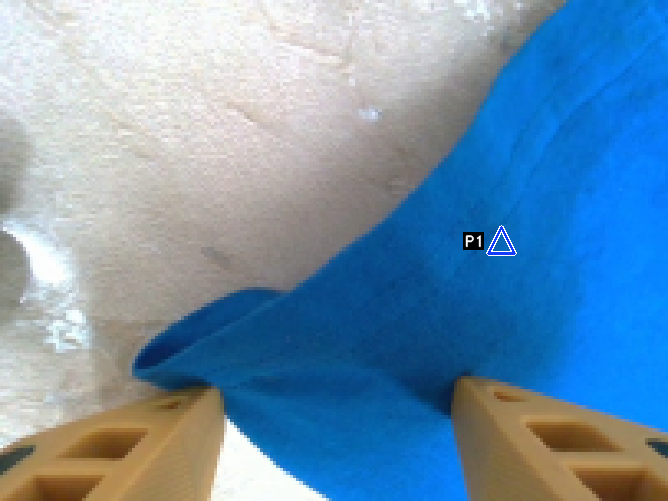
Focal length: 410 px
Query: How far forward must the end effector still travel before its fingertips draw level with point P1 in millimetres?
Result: 15
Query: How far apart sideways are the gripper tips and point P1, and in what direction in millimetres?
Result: 38 right
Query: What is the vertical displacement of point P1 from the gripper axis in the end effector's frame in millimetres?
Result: 33 up
